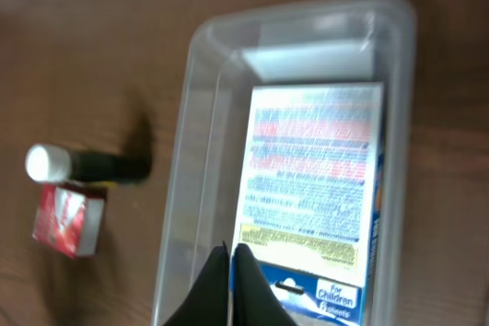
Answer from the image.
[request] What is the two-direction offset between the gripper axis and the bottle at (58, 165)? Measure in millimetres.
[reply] 144 left, 37 down
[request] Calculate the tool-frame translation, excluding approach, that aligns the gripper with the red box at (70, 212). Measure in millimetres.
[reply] 184 left, 125 down
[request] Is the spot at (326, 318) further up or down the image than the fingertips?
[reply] down
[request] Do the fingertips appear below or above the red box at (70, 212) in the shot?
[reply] below
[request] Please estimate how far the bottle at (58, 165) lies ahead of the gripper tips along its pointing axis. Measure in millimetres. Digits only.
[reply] 150
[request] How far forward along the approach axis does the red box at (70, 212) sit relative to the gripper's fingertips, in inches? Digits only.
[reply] 8.3
